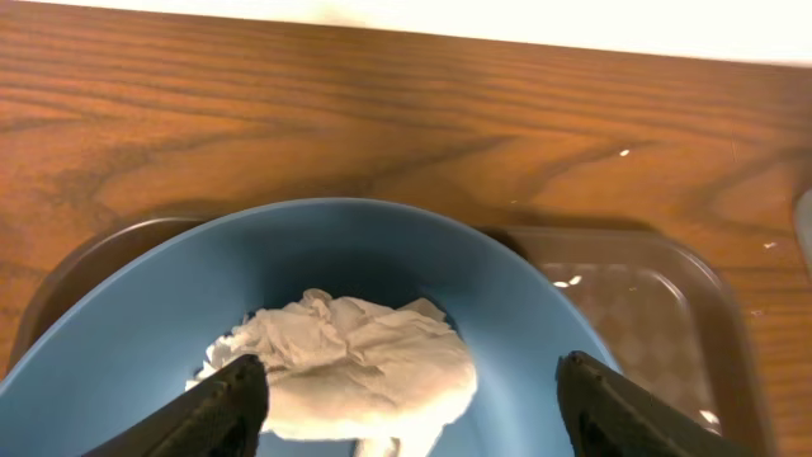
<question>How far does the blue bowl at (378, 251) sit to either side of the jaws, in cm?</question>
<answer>1.0 to the left</answer>
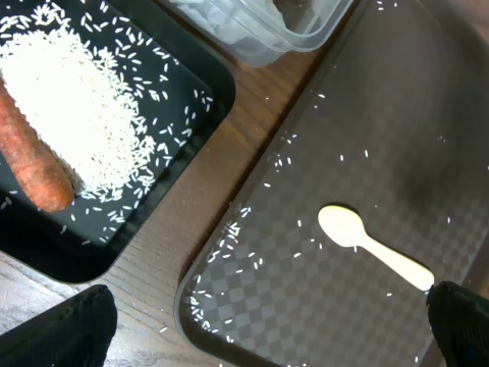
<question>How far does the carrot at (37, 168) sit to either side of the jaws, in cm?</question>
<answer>15.4 to the left</answer>
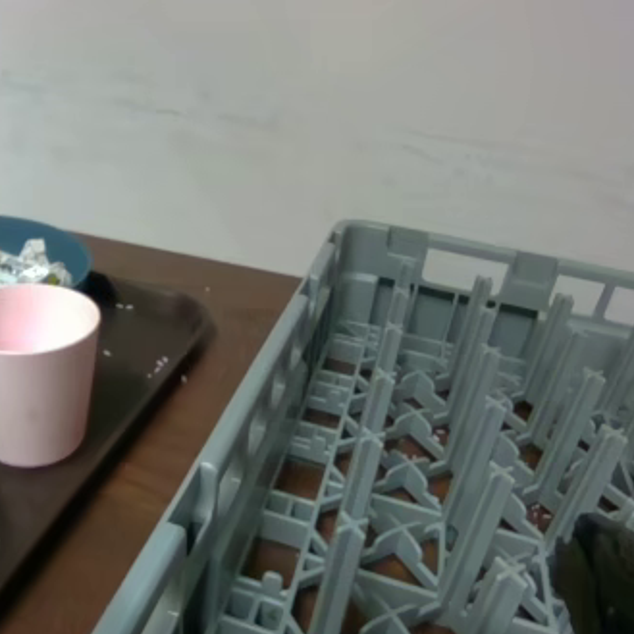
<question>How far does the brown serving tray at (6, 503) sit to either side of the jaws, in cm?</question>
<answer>12.4 to the left</answer>
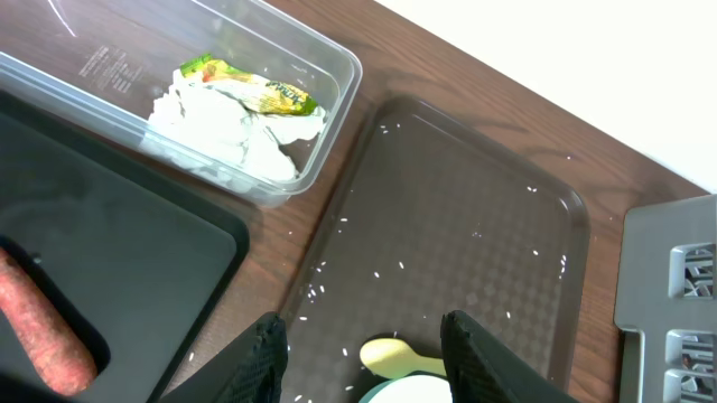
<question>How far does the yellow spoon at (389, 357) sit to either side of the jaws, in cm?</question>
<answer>2.6 to the right</answer>
